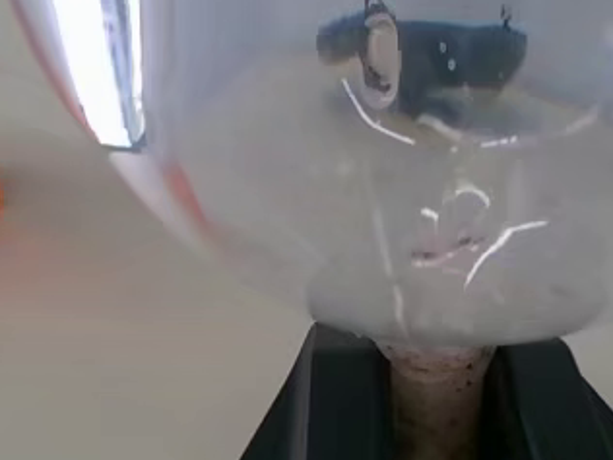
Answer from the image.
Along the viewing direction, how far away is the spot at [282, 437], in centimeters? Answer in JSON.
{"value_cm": 6.7}
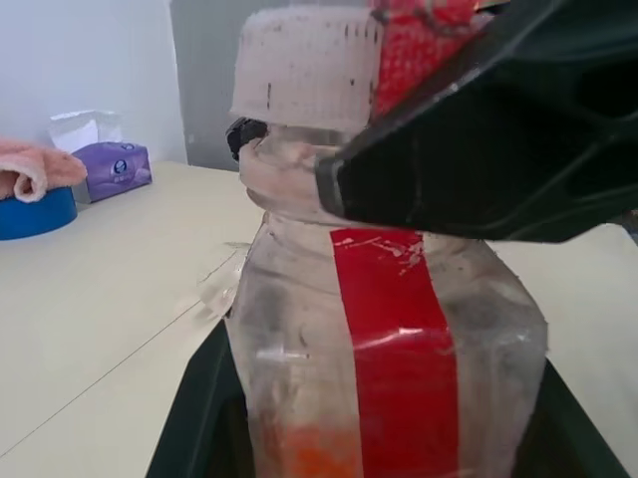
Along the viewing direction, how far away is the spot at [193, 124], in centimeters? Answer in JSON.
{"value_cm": 80.0}
